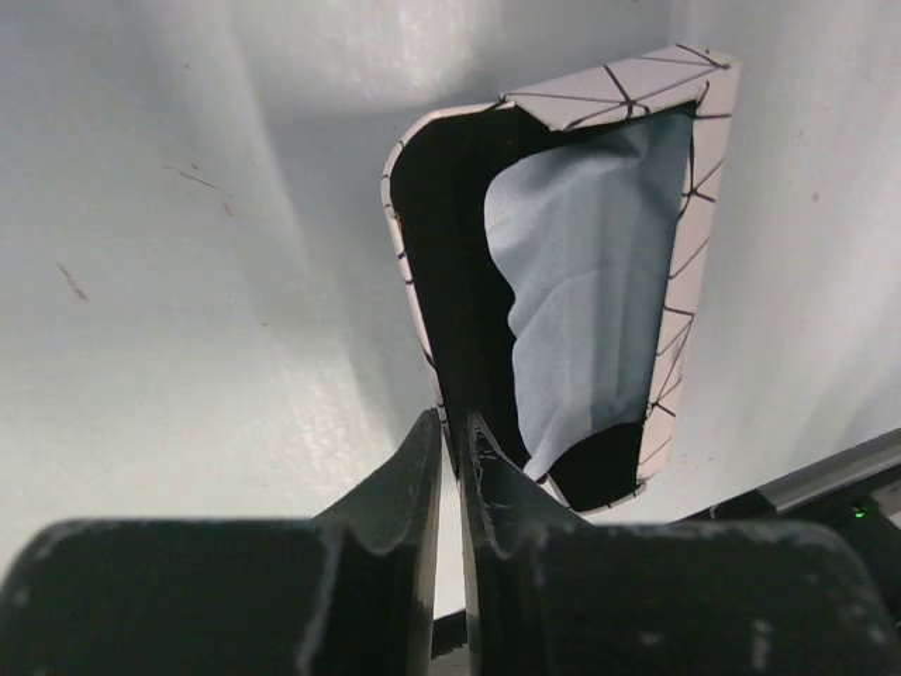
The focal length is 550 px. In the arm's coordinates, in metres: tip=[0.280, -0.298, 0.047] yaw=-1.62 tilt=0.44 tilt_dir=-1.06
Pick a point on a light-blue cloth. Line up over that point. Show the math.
Light-blue cloth: at (580, 217)
Going straight down, the gripper lands at: (407, 334)
Error right in the picture ≈ 0.050 m
Error up in the picture ≈ 0.037 m
Picture right, in the arm's axes = (cos(yaw), sin(yaw)) = (cos(-1.62), sin(-1.62)) = (-0.049, -0.999)
Picture up, in the arm's axes = (-sin(yaw), cos(yaw)) = (0.999, -0.049)
Move = error right · picture right + error up · picture up = 0.050 · (-0.049, -0.999) + 0.037 · (0.999, -0.049) = (0.035, -0.052) m
Goal = tip + move = (0.280, -0.298) + (0.035, -0.052) = (0.315, -0.350) m
Length of the move = √(0.035² + (-0.052)²) = 0.063 m
Lined up before moving (within 0.02 m)? 0.063 ≥ 0.02, so no
